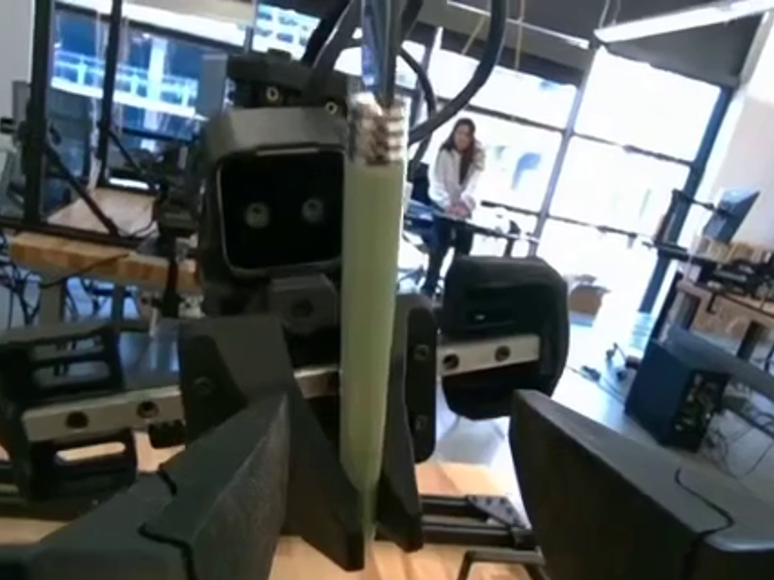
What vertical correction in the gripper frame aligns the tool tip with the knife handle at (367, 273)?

1.0 in up

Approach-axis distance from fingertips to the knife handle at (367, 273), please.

0.3 in

